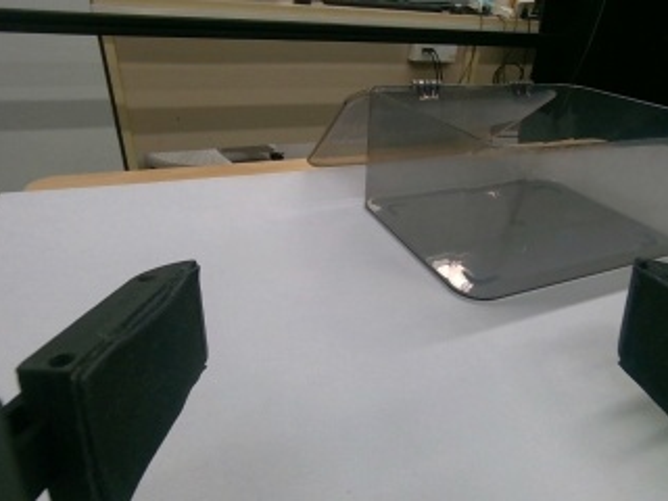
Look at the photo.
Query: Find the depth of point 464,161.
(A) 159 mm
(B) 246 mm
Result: B
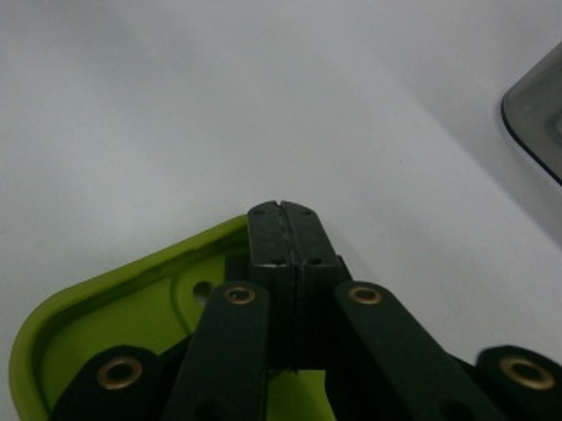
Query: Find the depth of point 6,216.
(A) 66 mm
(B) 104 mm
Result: B
